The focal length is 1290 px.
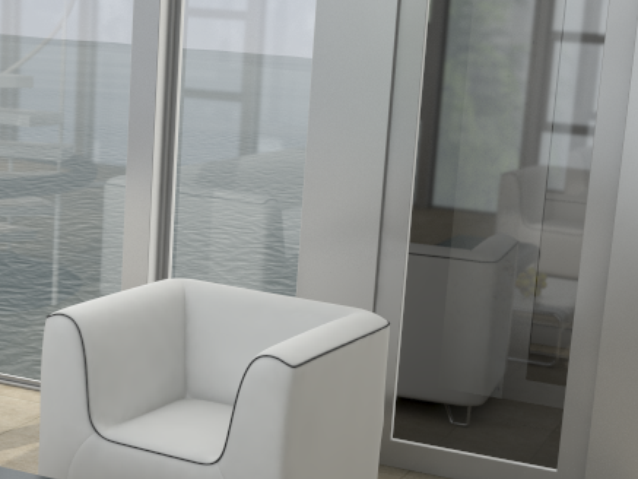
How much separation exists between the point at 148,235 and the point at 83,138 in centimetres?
51

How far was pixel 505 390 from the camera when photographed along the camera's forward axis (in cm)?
450

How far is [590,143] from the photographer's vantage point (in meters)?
4.29

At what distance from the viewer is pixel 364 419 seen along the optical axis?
3.82 m

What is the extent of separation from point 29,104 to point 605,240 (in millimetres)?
2335

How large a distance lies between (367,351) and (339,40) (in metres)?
1.27

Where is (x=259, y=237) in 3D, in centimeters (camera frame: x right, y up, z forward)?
(-23, 1, 487)

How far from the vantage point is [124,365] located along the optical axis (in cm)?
379

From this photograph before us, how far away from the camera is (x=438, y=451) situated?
15.1 ft

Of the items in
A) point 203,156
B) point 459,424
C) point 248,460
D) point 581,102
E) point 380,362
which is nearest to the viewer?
point 248,460

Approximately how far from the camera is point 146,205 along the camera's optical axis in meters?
4.90

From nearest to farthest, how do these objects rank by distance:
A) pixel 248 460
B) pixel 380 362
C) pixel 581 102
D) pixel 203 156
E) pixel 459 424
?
pixel 248 460 → pixel 380 362 → pixel 581 102 → pixel 459 424 → pixel 203 156

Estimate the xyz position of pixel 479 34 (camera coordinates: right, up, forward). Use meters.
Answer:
(0.54, 0.69, 4.38)

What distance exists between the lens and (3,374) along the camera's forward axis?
5.38m

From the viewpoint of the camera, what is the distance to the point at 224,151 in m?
4.87

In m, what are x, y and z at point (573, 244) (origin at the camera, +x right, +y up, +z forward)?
(0.85, -0.02, 4.35)

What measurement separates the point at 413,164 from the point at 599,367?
933mm

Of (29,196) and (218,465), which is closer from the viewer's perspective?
(218,465)

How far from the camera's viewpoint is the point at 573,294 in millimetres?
4371

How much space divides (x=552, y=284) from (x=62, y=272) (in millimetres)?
2001

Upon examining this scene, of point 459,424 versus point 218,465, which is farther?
point 459,424

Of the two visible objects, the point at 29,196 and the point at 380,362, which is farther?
the point at 29,196

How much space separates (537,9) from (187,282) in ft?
4.78
